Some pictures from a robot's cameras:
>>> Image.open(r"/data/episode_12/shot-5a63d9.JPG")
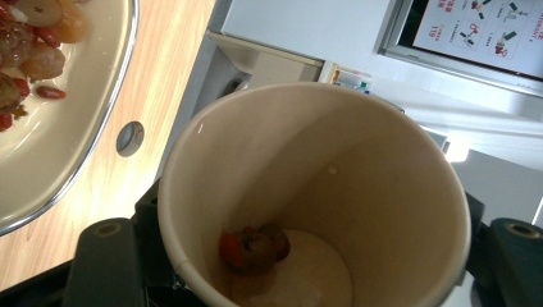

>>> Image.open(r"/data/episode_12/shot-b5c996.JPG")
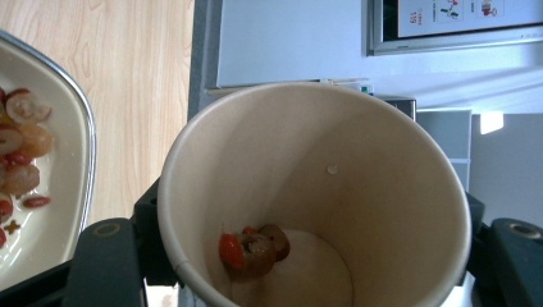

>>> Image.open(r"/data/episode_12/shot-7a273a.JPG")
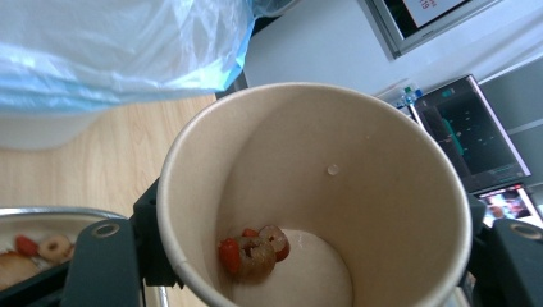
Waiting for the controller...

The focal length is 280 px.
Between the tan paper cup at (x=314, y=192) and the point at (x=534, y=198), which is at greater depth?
The point at (x=534, y=198).
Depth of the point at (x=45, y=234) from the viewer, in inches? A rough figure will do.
About 6 inches.
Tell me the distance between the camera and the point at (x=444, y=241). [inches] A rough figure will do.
About 3 inches.
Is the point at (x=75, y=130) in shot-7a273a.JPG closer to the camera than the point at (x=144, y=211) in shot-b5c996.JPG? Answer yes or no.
No.
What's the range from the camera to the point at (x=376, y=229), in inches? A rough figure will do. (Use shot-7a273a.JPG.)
About 4 inches.
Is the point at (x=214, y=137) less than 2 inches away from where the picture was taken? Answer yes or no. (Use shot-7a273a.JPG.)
No.
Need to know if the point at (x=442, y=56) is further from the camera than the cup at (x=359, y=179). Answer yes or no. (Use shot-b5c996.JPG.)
Yes.
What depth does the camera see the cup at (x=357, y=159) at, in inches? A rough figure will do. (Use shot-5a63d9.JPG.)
About 4 inches.
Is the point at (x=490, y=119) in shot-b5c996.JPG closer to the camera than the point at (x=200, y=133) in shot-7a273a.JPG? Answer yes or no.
No.
